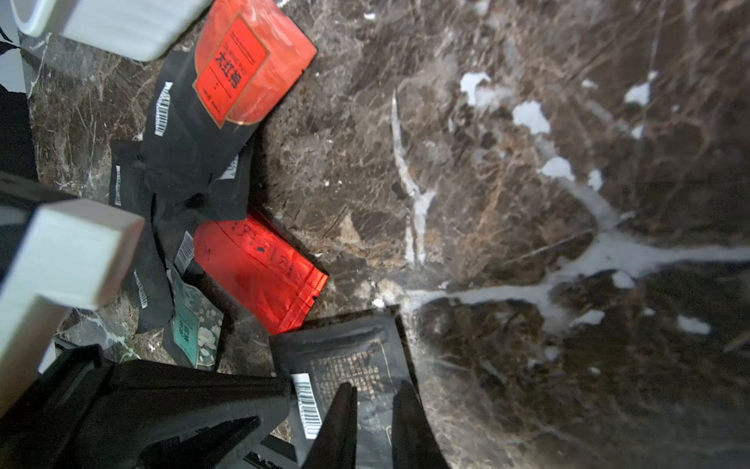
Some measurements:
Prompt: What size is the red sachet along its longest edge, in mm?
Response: 84 millimeters

